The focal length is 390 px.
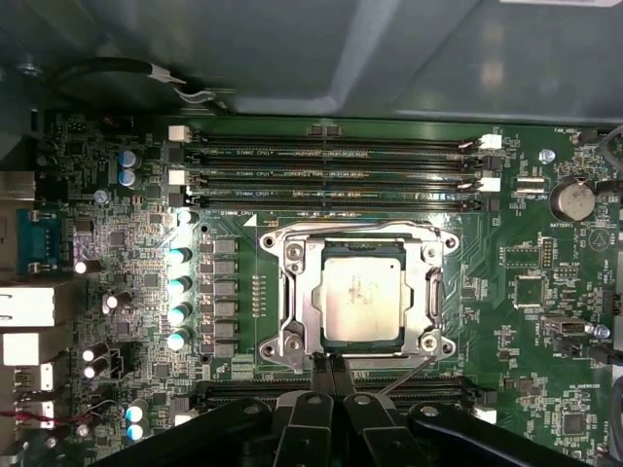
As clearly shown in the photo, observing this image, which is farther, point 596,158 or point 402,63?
point 596,158

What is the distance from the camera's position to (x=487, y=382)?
0.210 metres

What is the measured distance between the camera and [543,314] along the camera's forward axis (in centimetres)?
21.1

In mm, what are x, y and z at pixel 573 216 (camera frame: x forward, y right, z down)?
(203, 140, -13)

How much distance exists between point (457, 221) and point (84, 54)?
0.181m

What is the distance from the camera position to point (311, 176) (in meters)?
0.198

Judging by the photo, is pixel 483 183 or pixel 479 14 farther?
pixel 483 183

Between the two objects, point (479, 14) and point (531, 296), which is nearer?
point (479, 14)

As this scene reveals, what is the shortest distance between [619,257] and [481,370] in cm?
10.0

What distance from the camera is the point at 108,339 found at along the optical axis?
196 millimetres

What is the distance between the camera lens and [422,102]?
17.8 cm

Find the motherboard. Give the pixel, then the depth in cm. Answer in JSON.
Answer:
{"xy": [127, 243], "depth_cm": 19.4}

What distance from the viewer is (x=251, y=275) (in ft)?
0.653

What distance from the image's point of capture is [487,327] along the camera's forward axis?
0.685ft

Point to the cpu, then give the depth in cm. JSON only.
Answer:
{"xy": [362, 303], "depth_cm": 19.5}

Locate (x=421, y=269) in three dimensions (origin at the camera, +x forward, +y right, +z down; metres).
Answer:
(0.197, 0.057, 0.014)

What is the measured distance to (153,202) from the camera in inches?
7.66

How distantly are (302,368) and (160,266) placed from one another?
3.54 inches

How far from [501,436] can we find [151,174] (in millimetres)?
181
